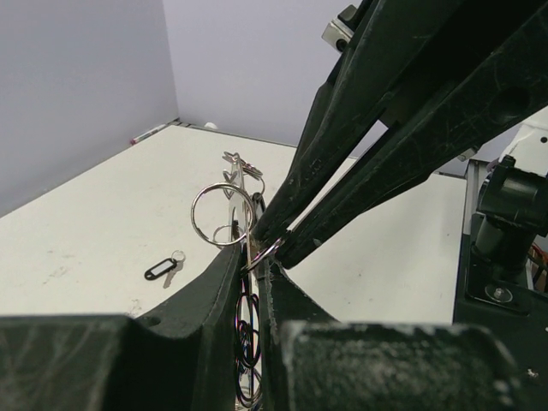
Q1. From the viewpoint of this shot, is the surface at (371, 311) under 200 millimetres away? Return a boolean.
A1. false

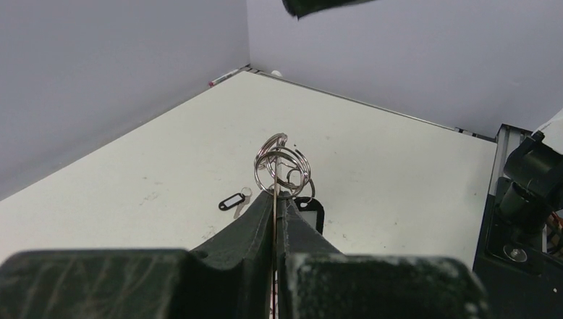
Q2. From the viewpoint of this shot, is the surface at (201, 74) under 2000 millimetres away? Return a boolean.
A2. true

